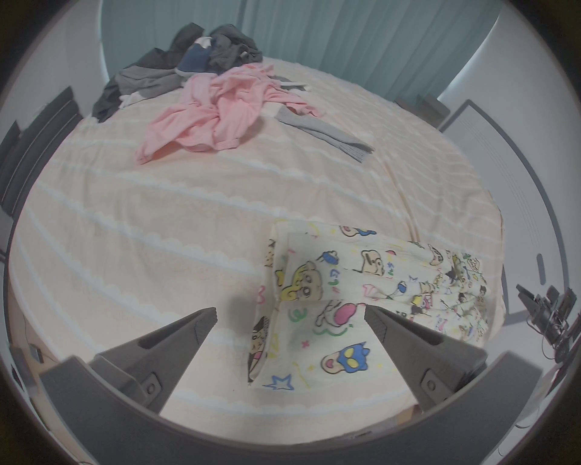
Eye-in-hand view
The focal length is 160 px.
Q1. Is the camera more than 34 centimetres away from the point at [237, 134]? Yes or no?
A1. No.

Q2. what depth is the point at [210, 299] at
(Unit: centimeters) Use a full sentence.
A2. From the viewpoint of this photo, the point at [210, 299] is 14.4 centimetres away.

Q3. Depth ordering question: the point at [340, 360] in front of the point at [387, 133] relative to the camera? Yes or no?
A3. Yes.

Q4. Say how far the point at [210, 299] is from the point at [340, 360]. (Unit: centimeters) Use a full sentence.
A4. The distance of the point at [210, 299] from the point at [340, 360] is about 15.3 centimetres.

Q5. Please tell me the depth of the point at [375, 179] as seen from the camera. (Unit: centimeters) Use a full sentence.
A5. The picture puts the point at [375, 179] at a depth of 28.9 centimetres.

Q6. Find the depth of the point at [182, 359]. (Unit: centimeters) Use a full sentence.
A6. In this image, the depth of the point at [182, 359] is roughly 5.2 centimetres.

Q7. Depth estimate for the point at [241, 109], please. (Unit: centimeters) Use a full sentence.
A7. The distance between the lens and the point at [241, 109] is 21.4 centimetres.

